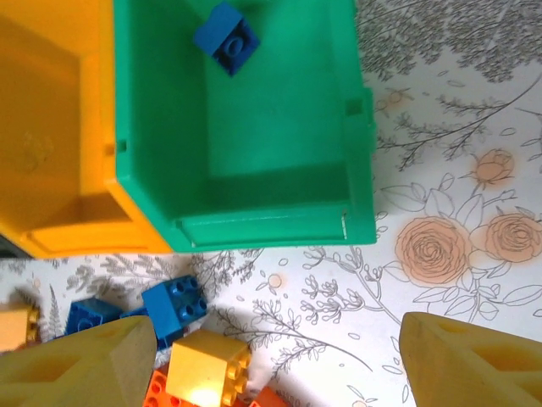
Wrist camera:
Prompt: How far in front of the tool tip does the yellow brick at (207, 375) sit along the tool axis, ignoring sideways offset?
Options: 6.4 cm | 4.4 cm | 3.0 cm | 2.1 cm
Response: 6.4 cm

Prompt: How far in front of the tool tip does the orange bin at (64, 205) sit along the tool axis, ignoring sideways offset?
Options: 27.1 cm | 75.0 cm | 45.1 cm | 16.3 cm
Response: 16.3 cm

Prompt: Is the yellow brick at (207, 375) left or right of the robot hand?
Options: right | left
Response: left

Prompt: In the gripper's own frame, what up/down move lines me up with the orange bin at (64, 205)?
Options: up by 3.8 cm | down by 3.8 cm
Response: down by 3.8 cm

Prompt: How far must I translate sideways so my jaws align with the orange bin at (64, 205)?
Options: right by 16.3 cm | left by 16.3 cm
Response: left by 16.3 cm

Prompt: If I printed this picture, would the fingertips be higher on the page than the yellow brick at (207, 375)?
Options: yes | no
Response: yes

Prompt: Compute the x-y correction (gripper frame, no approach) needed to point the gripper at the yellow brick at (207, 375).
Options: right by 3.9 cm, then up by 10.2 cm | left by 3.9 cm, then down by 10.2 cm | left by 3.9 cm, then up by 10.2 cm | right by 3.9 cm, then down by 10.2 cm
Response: left by 3.9 cm, then down by 10.2 cm

